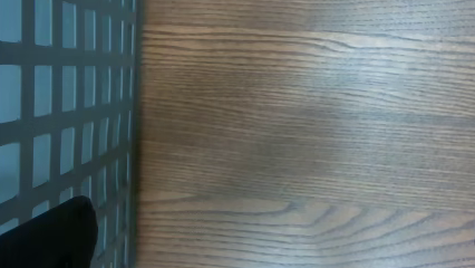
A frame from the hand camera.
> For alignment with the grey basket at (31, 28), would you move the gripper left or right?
left
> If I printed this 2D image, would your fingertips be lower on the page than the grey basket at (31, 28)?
yes
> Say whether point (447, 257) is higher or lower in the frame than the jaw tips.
lower
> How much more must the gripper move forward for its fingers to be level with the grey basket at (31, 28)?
about 11.5 centimeters
